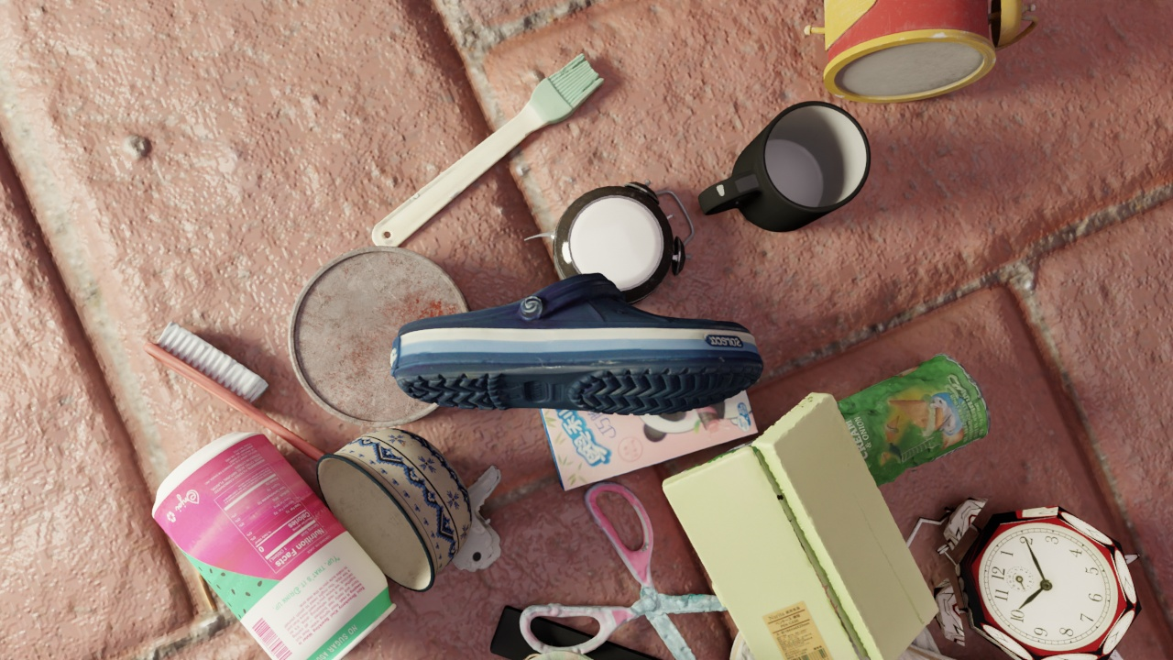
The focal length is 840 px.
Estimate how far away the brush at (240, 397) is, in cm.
61.8
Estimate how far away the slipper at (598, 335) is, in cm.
56.7
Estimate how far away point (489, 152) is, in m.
0.641
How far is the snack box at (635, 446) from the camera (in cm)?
63.6
